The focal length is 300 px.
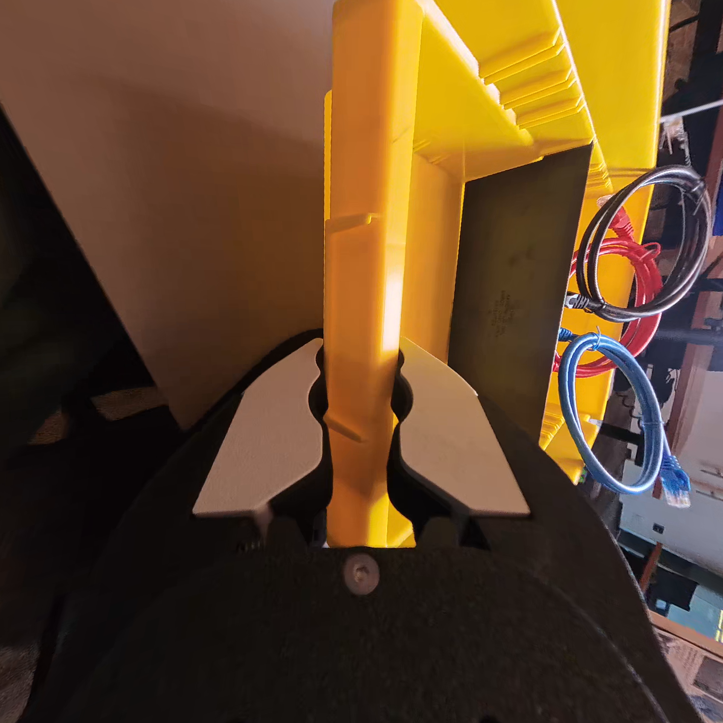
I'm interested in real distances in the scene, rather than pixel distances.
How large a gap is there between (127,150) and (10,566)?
25.4 centimetres

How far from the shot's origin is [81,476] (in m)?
0.197

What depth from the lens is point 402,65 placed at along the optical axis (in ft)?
0.281

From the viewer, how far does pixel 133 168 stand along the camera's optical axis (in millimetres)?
132

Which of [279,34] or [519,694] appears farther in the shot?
[279,34]

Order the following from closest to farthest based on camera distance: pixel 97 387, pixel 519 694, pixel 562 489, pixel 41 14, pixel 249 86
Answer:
pixel 519 694 < pixel 562 489 < pixel 41 14 < pixel 249 86 < pixel 97 387

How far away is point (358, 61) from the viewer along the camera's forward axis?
89 mm

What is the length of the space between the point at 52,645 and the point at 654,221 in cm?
230.6

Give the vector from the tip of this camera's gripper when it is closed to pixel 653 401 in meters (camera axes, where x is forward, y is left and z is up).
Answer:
(0.066, -0.203, -0.036)

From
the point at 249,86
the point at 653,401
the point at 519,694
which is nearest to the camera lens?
the point at 519,694

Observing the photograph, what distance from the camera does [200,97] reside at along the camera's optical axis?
0.141 m

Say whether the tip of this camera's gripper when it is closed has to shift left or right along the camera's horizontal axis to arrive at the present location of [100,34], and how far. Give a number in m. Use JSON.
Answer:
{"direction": "left", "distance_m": 0.102}

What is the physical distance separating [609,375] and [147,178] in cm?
37.9

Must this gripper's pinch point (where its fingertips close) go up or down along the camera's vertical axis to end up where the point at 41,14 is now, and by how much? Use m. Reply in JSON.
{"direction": "up", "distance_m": 0.116}

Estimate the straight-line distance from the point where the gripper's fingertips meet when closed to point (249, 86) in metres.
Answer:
0.141

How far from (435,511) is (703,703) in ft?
3.855

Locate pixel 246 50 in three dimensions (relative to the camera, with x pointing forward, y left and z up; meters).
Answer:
(0.148, 0.056, 0.151)

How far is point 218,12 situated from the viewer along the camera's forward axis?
13.9cm

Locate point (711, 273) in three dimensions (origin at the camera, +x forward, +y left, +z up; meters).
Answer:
(1.354, -1.564, 0.394)

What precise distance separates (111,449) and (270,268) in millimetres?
160

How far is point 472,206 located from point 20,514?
1.160 ft

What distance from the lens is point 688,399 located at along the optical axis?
159.8 centimetres

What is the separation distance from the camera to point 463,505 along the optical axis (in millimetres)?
64

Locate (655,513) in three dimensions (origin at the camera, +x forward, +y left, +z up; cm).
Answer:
(456.0, -441.8, -228.4)

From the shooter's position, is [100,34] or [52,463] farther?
[52,463]

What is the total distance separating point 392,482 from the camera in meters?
0.076
